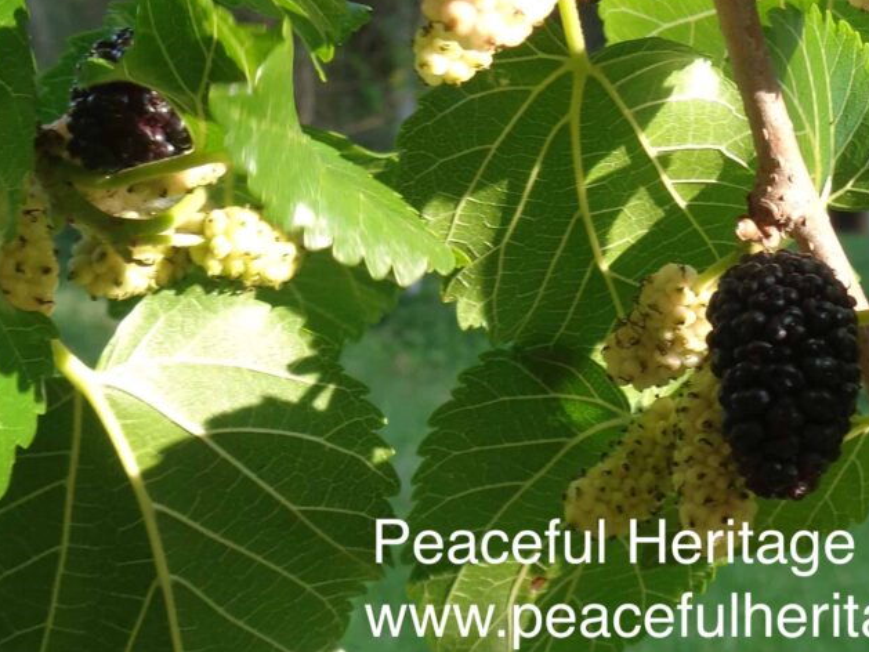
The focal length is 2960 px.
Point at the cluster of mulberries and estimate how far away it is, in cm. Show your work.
Position in the image: (148, 196)
Endpoints: (64, 116), (278, 289)
Apparent span = √((278 − 64)² + (289 − 116)²) = 275 px
Actual span ≈ 3.0 cm
Distance from the camera = focal length × actual span ÷ apparent span = 2960 × 3.0 ÷ 275 = 32.3 cm
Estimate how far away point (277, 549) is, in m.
0.345
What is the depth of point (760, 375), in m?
0.313
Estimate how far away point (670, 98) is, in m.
0.356
